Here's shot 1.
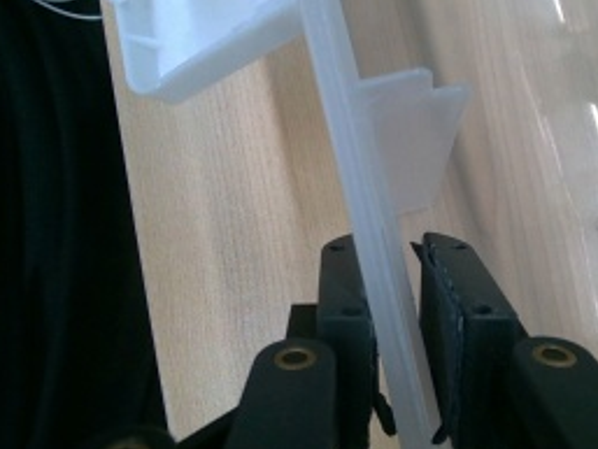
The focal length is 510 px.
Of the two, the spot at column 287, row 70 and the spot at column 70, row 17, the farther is the spot at column 70, row 17.
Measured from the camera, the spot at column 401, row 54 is 179 millimeters away.
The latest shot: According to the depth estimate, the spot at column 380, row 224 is 62 millimeters from the camera.
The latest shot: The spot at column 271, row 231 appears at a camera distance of 177 millimeters.
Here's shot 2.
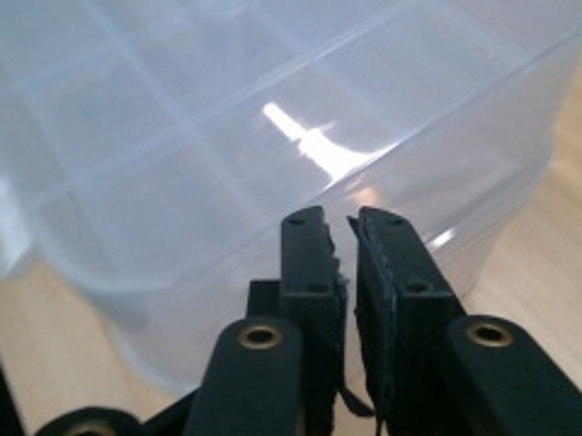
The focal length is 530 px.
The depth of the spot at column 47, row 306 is 318 millimeters.
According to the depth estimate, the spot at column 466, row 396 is 61 millimeters from the camera.
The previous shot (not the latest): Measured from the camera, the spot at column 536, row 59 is 169 millimeters away.
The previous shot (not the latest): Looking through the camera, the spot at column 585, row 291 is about 153 millimeters away.
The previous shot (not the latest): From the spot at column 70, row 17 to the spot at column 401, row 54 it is 187 millimeters.
